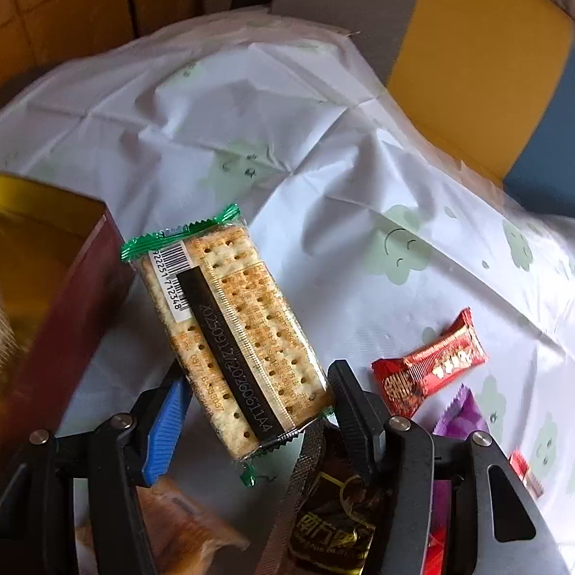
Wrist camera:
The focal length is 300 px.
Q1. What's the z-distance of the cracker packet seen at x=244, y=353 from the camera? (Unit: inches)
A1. roughly 4.0 inches

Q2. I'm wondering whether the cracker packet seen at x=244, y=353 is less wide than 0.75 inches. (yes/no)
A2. no

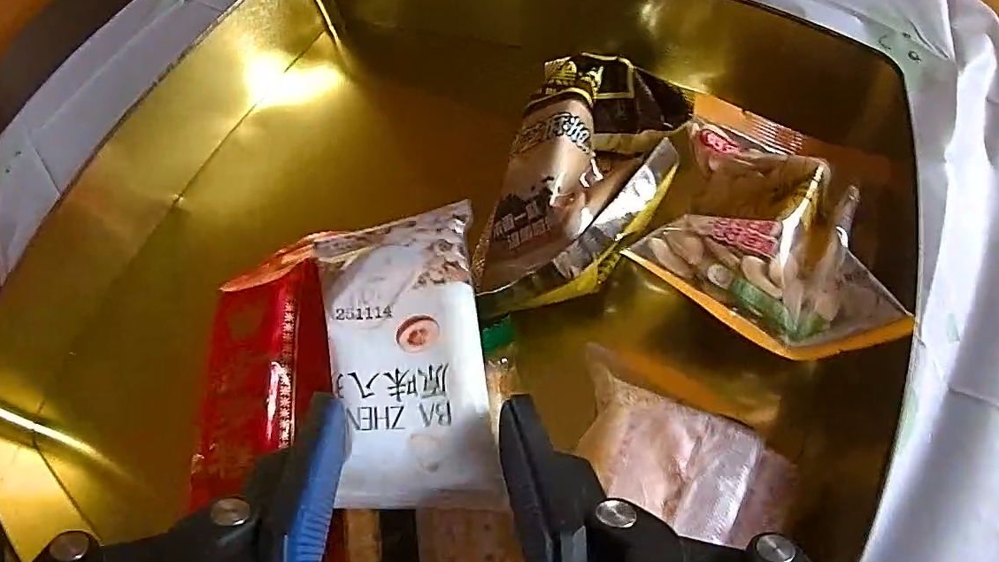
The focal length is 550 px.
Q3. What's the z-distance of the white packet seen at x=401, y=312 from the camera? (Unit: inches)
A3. roughly 5.5 inches

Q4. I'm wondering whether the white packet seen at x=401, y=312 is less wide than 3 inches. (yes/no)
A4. yes

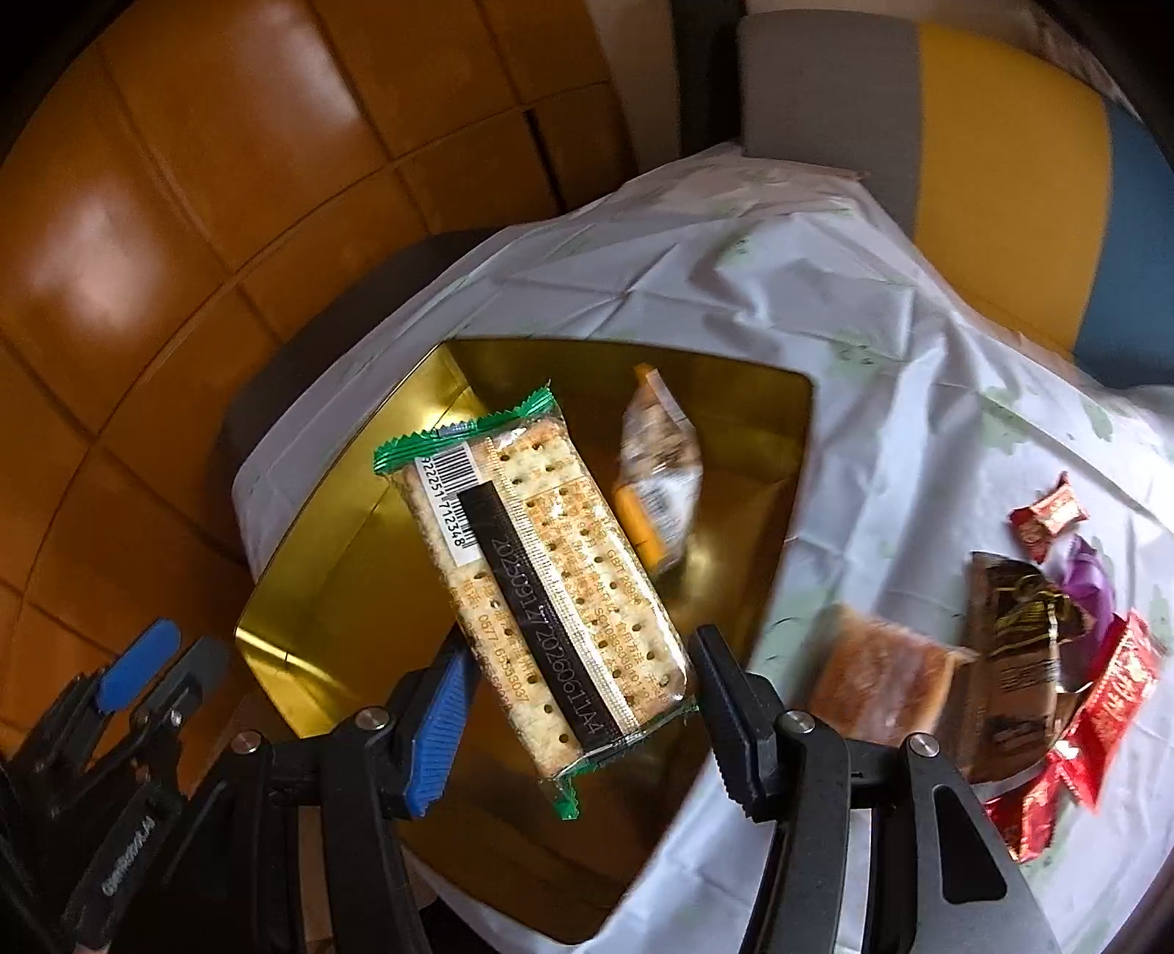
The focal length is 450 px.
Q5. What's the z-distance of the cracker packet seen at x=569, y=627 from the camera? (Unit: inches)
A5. roughly 4.0 inches

